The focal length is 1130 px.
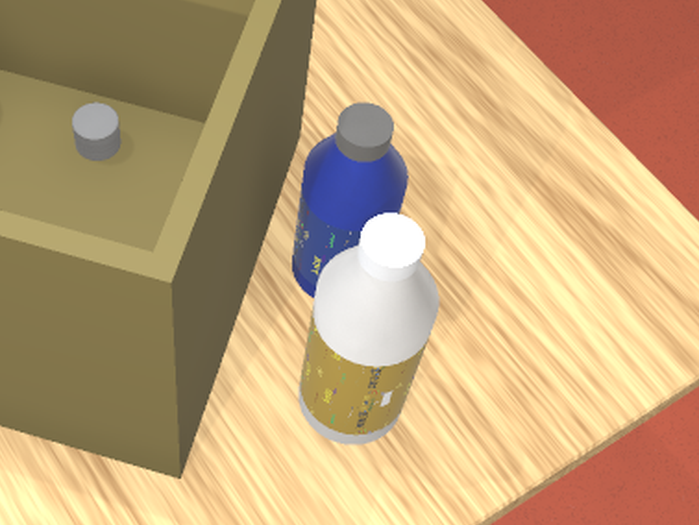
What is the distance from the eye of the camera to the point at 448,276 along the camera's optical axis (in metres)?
0.728

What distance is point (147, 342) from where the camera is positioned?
1.640ft

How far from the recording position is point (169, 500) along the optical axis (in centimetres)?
62.7

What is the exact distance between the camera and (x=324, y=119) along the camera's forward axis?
785 millimetres

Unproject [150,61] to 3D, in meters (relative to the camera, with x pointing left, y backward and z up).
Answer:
(0.129, -0.729, 0.130)

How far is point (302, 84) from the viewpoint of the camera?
706mm

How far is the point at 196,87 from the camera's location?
739 millimetres

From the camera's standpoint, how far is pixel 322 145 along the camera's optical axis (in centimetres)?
63.1

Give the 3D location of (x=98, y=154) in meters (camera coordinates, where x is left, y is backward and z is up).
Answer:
(0.165, -0.735, 0.071)

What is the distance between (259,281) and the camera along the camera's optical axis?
0.710 metres

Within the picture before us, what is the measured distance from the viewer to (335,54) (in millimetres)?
817

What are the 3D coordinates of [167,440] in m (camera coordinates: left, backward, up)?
(0.097, -0.591, -0.095)

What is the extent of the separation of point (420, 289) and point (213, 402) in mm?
174
